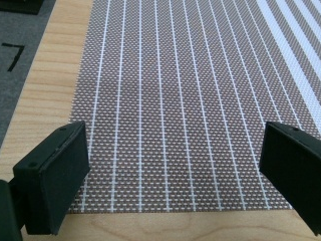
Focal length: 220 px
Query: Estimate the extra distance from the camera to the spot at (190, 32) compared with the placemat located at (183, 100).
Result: About 3.6 cm
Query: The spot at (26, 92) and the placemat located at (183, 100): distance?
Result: About 9.3 cm
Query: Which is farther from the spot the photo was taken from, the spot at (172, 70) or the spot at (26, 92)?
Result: The spot at (172, 70)
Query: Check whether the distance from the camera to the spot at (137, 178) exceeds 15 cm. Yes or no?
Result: No
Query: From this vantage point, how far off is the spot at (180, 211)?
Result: About 10.3 cm
